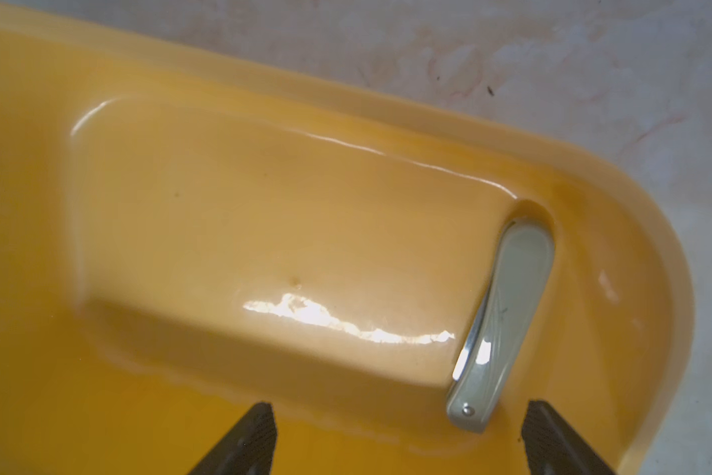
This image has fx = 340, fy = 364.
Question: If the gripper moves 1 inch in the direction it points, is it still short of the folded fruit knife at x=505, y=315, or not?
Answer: yes

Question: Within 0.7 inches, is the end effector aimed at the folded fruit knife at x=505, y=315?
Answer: no

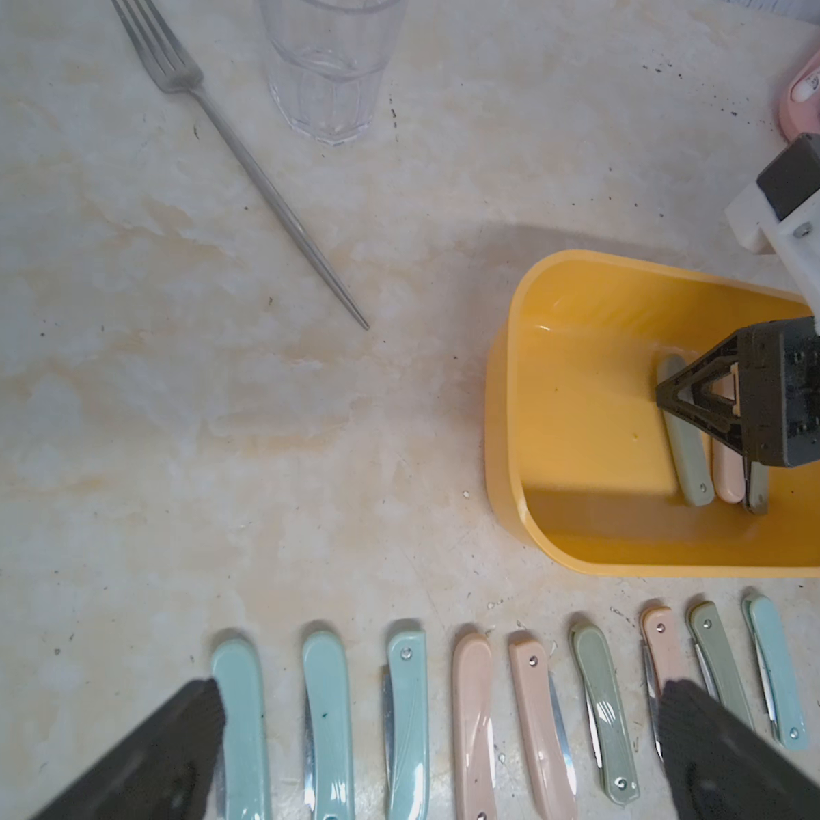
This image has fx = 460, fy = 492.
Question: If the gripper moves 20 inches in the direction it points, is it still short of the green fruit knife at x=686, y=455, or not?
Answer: no

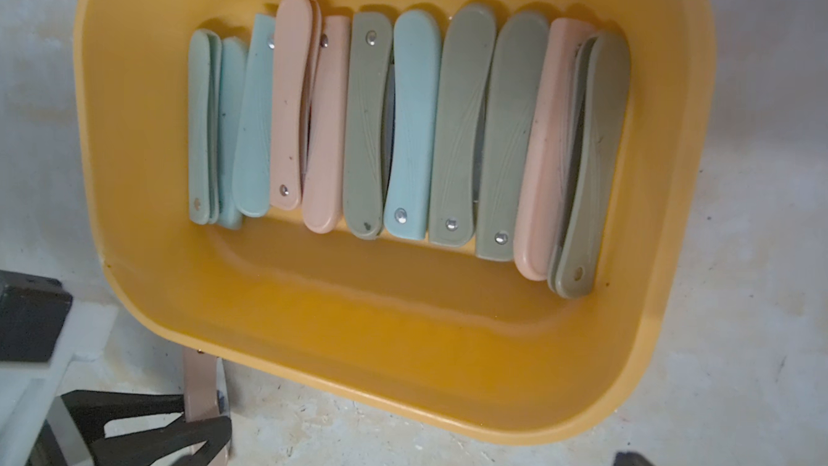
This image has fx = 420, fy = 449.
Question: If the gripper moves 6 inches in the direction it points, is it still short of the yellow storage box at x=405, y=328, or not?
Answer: no

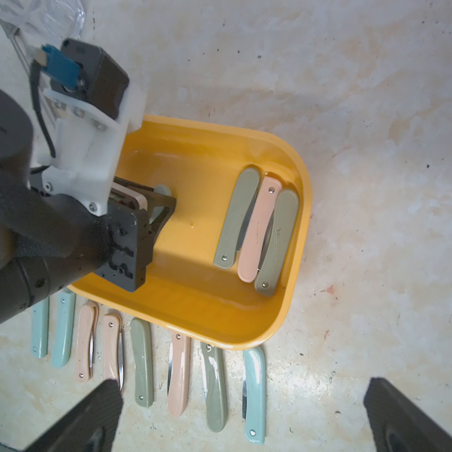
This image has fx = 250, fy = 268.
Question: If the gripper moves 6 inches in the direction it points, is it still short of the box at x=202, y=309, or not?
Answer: no

